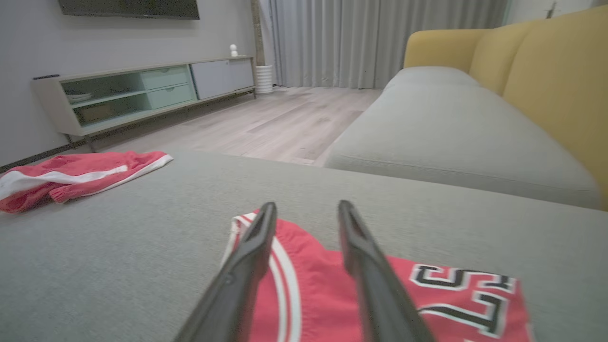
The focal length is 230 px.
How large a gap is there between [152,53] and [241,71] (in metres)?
0.902

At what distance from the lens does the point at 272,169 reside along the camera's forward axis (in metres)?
0.410

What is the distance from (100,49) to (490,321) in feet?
8.670

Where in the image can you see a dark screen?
(128, 8)

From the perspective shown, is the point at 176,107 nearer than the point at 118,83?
No

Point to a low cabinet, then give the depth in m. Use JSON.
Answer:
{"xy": [142, 90], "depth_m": 1.805}

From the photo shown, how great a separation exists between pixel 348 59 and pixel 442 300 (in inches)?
151.21

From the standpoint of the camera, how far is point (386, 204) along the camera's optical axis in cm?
29.6

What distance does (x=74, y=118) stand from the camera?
146.5cm

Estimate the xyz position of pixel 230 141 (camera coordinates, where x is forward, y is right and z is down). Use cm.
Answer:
(169.8, -54.0, -35.6)

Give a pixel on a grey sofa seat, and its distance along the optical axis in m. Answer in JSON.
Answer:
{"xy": [451, 128], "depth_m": 0.590}

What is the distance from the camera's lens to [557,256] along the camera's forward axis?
0.697 ft

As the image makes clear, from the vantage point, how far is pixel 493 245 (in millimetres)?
228

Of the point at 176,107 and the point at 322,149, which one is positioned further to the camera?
the point at 176,107

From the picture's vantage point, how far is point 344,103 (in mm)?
2615

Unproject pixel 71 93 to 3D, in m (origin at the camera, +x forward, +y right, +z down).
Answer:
(1.507, -1.573, -0.654)

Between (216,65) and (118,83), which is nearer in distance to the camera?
(118,83)

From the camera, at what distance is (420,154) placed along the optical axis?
517mm

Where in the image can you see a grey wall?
(33, 42)

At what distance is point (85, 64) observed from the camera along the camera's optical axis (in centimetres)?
169.1

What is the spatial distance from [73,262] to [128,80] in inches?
84.34
